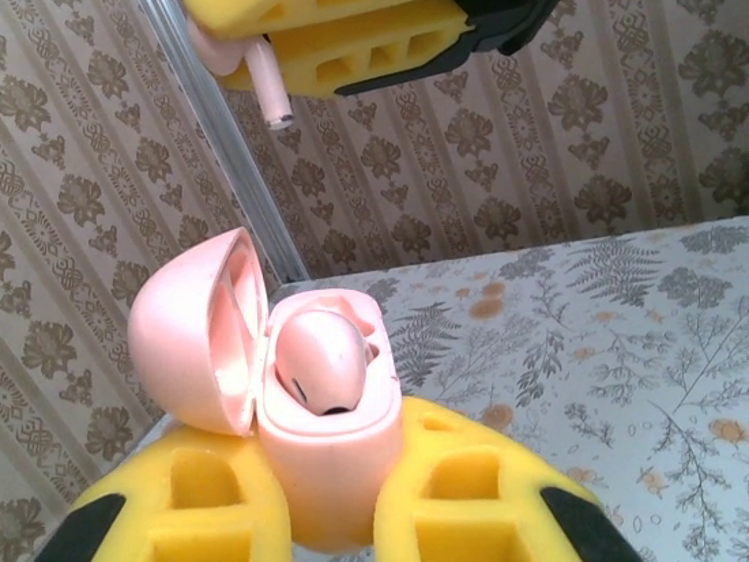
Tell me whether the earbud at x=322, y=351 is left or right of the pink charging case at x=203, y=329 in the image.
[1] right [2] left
1

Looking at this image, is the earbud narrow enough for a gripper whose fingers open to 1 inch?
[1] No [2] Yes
2

